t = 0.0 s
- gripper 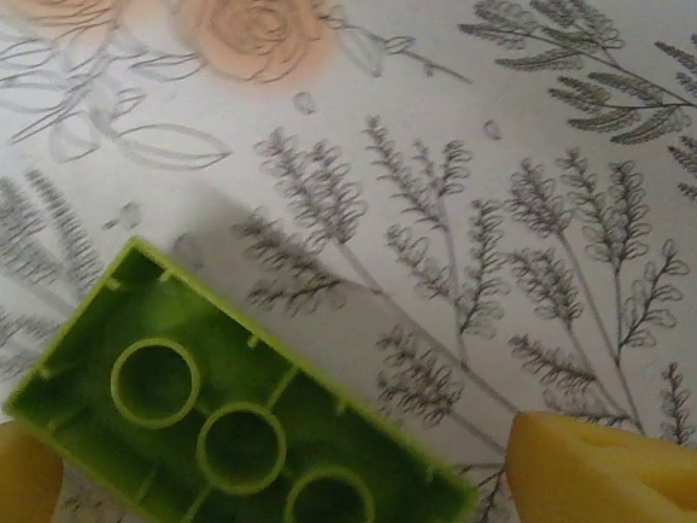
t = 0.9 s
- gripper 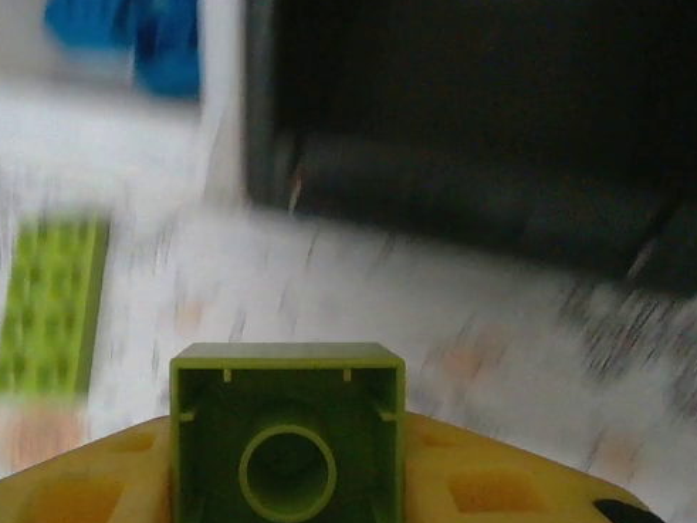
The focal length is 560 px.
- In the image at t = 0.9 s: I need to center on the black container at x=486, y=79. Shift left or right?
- Right.
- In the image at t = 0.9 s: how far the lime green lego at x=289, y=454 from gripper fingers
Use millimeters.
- 11 millimetres.
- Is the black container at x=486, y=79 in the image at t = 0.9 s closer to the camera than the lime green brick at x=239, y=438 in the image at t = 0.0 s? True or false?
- False.
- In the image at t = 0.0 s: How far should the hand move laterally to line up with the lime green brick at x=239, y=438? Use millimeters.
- Left: 8 millimetres.
